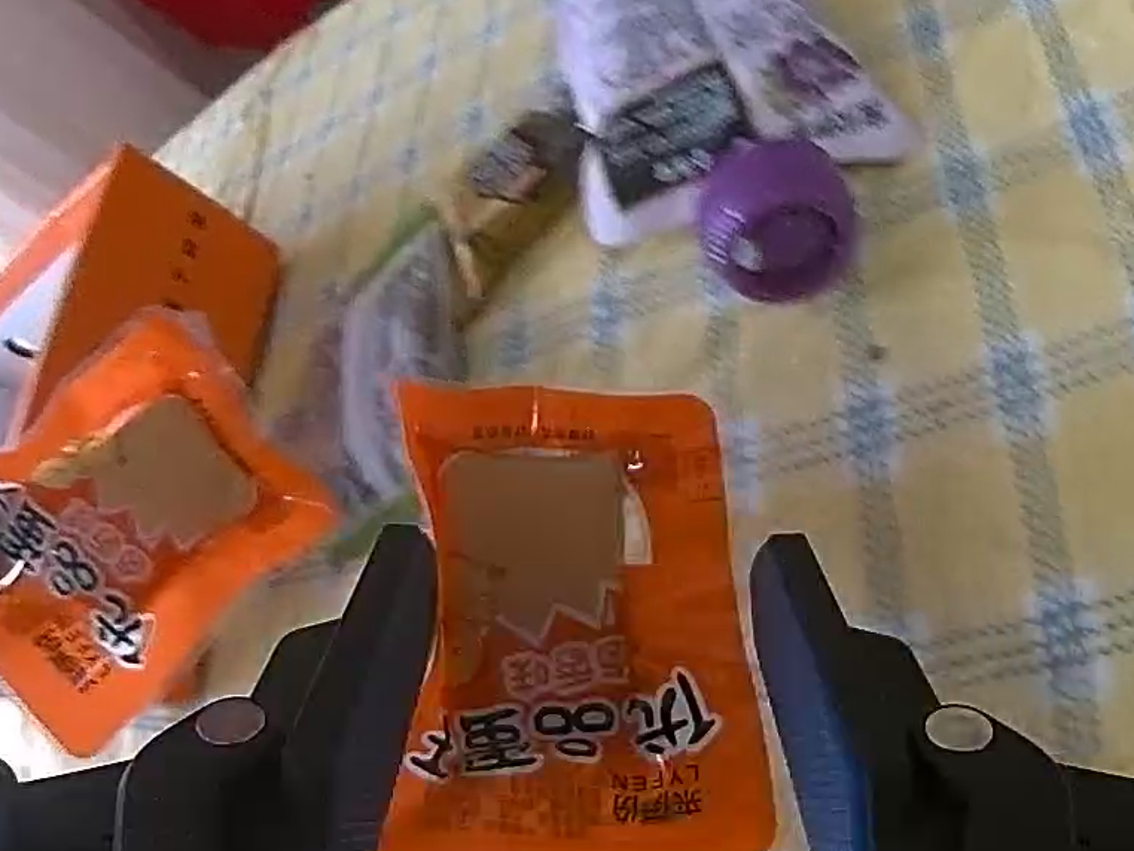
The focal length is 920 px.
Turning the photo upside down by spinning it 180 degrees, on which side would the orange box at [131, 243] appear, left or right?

Right

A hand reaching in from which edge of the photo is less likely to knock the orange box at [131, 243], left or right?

Right

